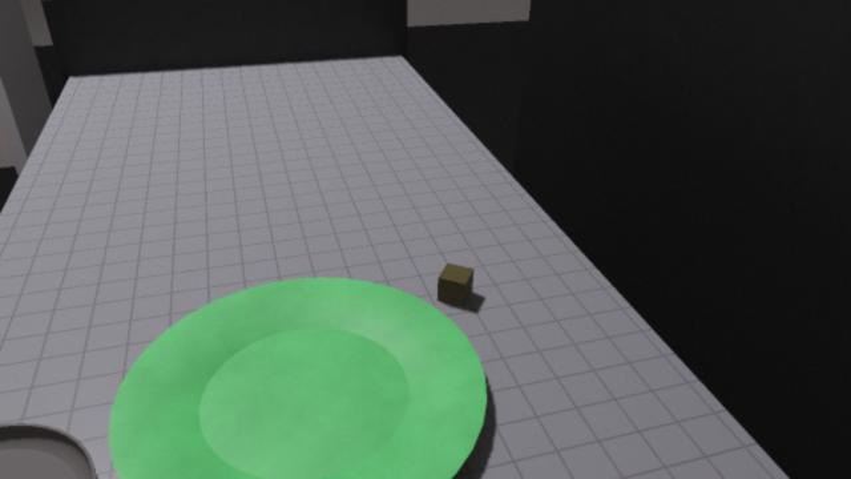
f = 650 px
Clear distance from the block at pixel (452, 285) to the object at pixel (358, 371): 0.02m
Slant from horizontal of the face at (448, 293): 90 degrees
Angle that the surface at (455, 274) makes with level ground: 2 degrees
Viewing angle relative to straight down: 58 degrees
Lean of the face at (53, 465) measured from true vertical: 89 degrees
